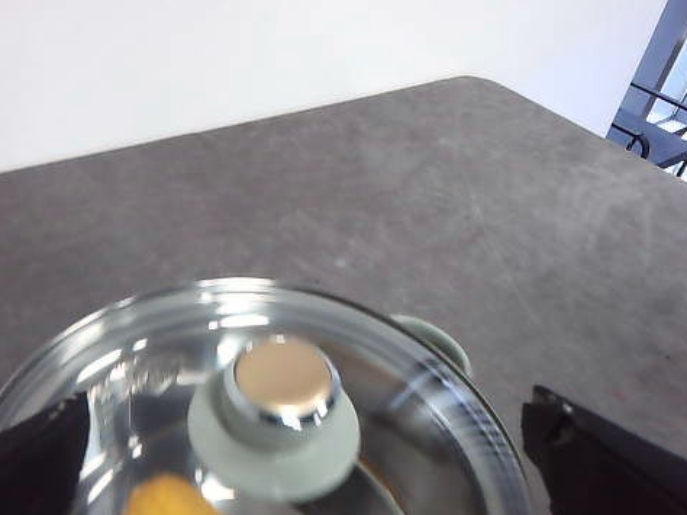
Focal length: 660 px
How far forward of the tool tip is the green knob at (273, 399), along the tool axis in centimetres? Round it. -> The green knob at (273, 399): 10 centimetres.
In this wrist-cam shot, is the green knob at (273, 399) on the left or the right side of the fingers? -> For the green knob at (273, 399), it's left.
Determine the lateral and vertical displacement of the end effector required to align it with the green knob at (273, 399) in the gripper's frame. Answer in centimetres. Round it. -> It's 1 centimetre to the left and 6 centimetres down in the gripper's frame.
